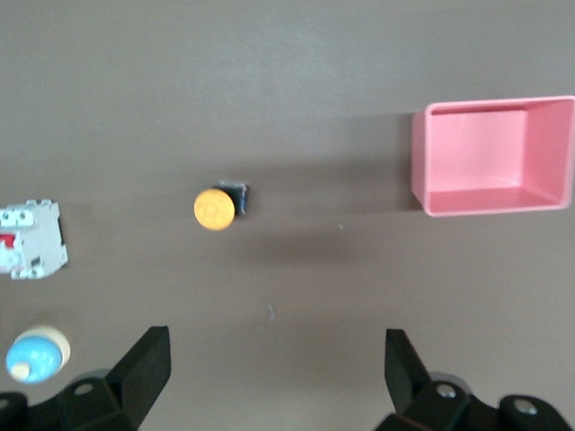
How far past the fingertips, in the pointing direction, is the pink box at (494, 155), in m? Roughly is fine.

Approx. 0.26 m.

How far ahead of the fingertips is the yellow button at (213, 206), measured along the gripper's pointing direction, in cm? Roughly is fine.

About 19 cm.

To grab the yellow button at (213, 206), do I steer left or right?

From what I can see, left.

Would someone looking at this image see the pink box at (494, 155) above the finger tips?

Yes.

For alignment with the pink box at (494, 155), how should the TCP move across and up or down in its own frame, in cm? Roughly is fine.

The alignment correction needed for the pink box at (494, 155) in the gripper's own frame is 23 cm to the right and 9 cm up.

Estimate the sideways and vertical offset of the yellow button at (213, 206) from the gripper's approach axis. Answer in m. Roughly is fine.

It's 0.07 m to the left and 0.04 m up.

